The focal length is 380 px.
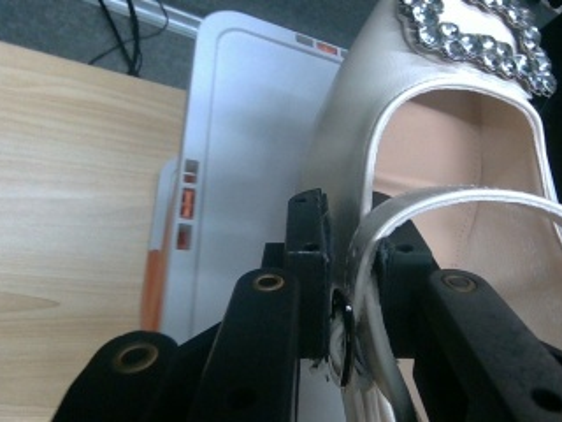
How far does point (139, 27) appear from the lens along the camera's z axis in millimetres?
1065

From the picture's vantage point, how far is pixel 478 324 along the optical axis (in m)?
0.060

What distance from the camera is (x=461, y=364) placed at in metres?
0.057

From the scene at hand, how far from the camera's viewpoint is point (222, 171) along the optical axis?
6.31 inches

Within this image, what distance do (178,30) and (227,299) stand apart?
3.758 feet

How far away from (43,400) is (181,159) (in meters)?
0.202

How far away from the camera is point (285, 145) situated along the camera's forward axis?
0.177 m

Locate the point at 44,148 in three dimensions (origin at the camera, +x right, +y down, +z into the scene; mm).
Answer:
(-177, -47, 297)

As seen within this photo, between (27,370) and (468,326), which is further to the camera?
(27,370)

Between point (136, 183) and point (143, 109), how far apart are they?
69 mm

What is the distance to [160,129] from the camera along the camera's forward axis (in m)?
0.337

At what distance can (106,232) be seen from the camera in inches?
11.59

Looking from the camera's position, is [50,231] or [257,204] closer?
[257,204]

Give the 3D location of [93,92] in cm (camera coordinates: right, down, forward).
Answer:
(-15.4, -9.8, 32.5)

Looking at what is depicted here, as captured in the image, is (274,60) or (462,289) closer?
(462,289)

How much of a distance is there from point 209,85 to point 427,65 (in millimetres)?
94

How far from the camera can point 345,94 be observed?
0.420ft
